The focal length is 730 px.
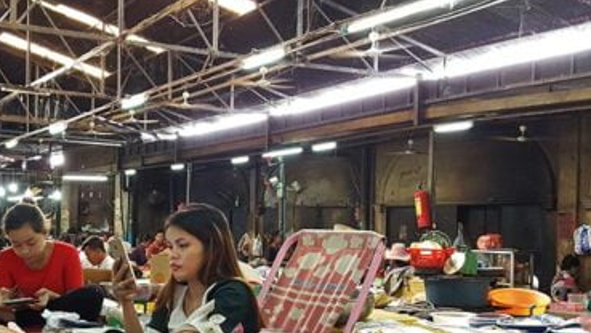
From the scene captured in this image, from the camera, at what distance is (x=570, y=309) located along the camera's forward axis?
9.46 metres

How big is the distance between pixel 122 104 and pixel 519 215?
8.01 meters

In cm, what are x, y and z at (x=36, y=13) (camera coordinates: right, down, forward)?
(-507, -299, 1410)

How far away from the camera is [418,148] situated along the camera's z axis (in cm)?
1615

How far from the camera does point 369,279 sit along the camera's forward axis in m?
3.62

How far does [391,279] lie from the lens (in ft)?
28.5

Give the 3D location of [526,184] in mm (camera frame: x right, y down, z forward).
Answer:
(4429, 375, 14640)

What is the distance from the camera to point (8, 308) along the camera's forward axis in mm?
4226

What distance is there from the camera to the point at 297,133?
16.5m

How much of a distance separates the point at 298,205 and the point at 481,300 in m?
10.7

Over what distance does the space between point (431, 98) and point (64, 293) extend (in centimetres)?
978

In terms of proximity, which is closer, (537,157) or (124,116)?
(537,157)

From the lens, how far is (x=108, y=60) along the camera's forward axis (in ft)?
54.4

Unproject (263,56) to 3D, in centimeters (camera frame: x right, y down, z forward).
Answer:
(-43, -143, 971)

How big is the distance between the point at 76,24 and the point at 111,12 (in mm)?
1297

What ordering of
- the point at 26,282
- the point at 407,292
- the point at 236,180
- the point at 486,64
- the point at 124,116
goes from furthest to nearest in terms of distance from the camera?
the point at 236,180, the point at 124,116, the point at 486,64, the point at 407,292, the point at 26,282

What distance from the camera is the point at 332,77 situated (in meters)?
14.6

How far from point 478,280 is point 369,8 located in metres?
4.31

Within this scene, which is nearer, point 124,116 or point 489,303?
point 489,303

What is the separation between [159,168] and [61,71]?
10.6 metres

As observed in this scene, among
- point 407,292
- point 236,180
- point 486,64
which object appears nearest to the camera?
point 407,292

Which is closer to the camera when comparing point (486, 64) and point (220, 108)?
point (486, 64)

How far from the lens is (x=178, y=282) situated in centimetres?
340
